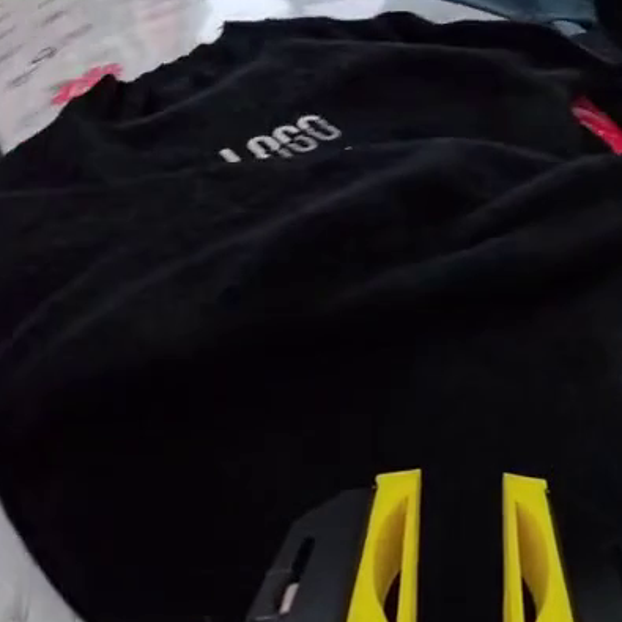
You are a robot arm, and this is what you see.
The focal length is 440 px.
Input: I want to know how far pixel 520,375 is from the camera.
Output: Roughly 22.1 cm
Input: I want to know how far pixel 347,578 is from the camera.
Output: Roughly 7.6 cm
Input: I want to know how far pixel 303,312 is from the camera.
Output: Roughly 24.2 cm
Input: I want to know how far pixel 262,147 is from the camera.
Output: Roughly 33.3 cm
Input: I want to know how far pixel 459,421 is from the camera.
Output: Roughly 20.9 cm
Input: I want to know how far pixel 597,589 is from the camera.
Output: Roughly 5.8 cm
